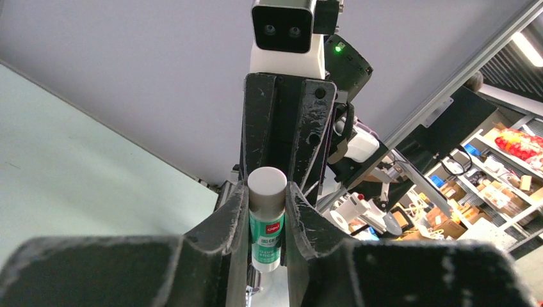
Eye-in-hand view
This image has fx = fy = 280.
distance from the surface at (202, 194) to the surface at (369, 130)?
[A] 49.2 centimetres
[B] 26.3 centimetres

A

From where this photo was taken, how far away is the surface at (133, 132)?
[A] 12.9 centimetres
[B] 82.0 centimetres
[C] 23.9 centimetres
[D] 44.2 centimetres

B

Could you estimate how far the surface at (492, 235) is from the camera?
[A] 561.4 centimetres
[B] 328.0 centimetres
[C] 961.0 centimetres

B

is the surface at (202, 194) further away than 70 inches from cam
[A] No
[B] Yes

A

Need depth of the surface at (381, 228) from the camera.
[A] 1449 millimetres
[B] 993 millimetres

A

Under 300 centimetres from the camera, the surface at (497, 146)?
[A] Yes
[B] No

B

